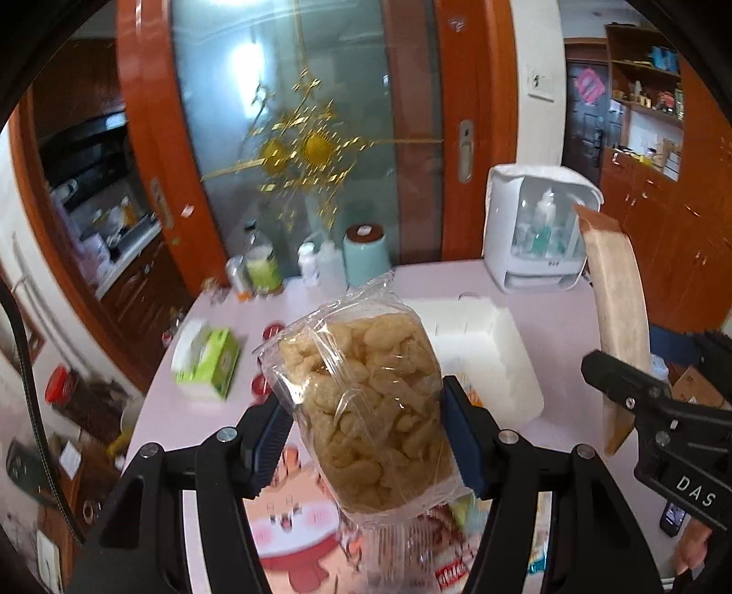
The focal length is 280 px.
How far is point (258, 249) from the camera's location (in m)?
0.62

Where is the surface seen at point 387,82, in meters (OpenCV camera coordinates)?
(0.053, -0.501, 0.471)

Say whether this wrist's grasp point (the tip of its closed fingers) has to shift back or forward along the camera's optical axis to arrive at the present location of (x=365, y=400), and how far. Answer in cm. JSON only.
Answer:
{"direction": "back", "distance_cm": 3.4}

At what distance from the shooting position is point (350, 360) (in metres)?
0.10

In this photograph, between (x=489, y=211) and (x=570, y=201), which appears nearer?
(x=570, y=201)

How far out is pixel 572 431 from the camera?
1.139 feet

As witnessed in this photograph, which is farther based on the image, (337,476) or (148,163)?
(148,163)

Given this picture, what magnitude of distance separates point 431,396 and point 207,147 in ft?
2.35

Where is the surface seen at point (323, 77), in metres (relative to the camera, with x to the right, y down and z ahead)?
(-0.087, -0.500, 0.449)

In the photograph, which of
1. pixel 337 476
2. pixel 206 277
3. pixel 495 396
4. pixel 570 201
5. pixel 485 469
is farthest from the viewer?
pixel 206 277

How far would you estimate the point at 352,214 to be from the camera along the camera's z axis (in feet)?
2.25

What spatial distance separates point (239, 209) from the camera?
645mm

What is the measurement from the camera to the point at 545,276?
565 mm

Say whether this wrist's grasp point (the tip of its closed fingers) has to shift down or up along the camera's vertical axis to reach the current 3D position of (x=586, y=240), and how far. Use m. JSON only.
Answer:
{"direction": "up", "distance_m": 0.070}

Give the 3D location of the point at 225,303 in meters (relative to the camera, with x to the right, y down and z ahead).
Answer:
(-0.374, -0.017, 0.699)

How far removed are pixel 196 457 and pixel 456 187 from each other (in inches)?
28.36

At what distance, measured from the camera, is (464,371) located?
478mm

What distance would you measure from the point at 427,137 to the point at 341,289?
42.4 cm

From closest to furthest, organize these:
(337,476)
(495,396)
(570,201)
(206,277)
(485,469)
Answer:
(485,469) → (337,476) → (495,396) → (570,201) → (206,277)

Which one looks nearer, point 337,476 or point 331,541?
point 337,476

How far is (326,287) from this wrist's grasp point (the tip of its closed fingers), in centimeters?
55.3

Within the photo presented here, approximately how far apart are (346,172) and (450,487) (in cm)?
64.7

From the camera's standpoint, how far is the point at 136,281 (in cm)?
117.1

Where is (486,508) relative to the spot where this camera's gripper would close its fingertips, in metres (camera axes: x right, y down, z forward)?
(0.152, 0.213, 0.131)

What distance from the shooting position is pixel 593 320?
52.0cm

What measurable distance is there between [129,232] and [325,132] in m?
1.40

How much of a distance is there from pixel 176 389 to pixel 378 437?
0.58 metres
